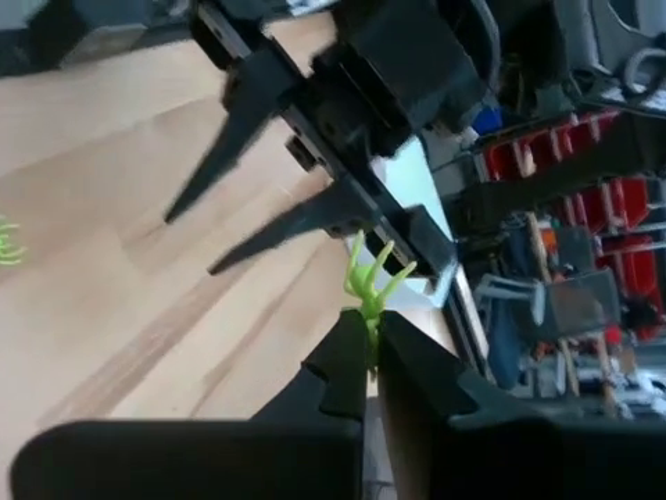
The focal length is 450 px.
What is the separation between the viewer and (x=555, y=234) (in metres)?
3.303

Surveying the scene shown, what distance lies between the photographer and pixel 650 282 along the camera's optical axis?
13.412 feet

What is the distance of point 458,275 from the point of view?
0.877 m

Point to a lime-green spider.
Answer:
(371, 282)

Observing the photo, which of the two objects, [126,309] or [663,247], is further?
[663,247]

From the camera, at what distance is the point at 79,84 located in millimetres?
285

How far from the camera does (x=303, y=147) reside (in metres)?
0.242

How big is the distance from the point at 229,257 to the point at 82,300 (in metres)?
0.112

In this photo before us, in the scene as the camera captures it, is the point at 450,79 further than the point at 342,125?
No

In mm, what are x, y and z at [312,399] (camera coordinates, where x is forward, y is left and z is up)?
(64, 3, -21)

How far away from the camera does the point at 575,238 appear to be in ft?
10.626

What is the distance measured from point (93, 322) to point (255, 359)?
14.5 centimetres

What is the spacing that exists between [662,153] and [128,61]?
0.465m

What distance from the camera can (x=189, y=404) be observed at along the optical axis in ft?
1.042

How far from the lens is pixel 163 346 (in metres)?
0.310

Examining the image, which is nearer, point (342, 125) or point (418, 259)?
point (342, 125)

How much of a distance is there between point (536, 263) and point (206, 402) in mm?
3099

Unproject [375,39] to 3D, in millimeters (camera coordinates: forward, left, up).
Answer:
(174, -16, 81)
